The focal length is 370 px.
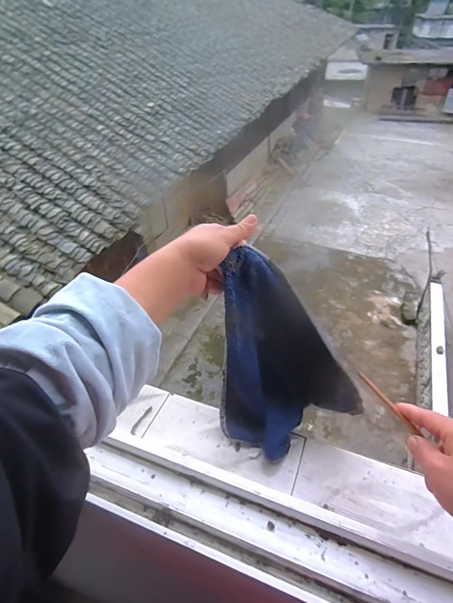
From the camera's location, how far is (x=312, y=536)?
1.218 ft

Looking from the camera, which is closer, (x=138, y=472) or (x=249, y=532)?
(x=249, y=532)

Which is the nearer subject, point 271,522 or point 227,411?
point 271,522

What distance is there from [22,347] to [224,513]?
270 mm

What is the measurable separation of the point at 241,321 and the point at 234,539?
0.738ft

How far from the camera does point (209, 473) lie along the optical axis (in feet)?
1.307

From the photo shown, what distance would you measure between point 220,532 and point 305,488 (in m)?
0.119

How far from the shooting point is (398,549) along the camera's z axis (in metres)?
0.348

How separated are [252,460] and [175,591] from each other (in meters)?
1.057

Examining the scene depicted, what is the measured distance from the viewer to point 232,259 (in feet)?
1.386

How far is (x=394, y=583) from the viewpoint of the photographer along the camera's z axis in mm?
340

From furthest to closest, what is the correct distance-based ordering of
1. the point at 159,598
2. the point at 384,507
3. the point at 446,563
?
1. the point at 159,598
2. the point at 384,507
3. the point at 446,563

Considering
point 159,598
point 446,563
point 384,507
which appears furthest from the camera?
point 159,598

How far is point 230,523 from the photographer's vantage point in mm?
373

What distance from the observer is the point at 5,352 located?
260 mm

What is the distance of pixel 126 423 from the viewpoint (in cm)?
48.8

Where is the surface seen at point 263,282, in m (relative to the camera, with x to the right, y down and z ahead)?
(0.045, -0.023, 0.444)

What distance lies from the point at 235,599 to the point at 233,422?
1020 millimetres

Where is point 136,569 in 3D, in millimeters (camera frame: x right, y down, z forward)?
(-299, 892, 1217)

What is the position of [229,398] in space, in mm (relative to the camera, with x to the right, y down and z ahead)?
(3, 127, 477)

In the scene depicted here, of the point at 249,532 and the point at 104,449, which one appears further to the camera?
the point at 104,449

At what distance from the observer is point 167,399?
0.524 meters

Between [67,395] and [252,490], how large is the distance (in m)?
0.227
